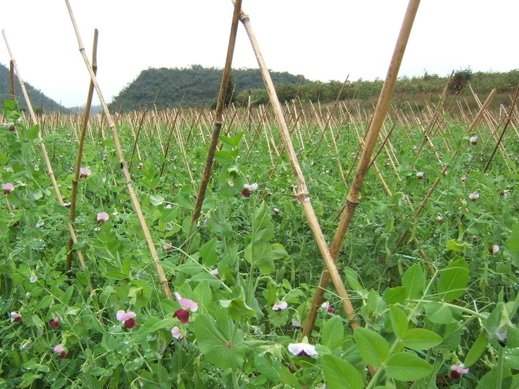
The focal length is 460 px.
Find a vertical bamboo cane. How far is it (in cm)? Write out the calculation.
Position in the image: (80, 145)
Edges: (67, 271), (95, 29)
Span in pixels = √((95 − 67)² + (271 − 29)²) = 244 px
Physical span ≈ 111.8 cm
Distance from the camera = focal length × physical span ÷ span in pixels = 460 × 111.8 ÷ 244 = 210.8 cm
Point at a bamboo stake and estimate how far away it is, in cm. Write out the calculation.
Position in the image: (45, 153)
Edges: (2, 31), (91, 291)
Span in pixels = √((91 − 2)² + (291 − 31)²) = 275 px
Physical span ≈ 133.8 cm
Distance from the camera = focal length × physical span ÷ span in pixels = 460 × 133.8 ÷ 275 = 223.8 cm
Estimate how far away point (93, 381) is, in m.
1.63
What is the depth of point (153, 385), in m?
1.42
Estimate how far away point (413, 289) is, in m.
1.13
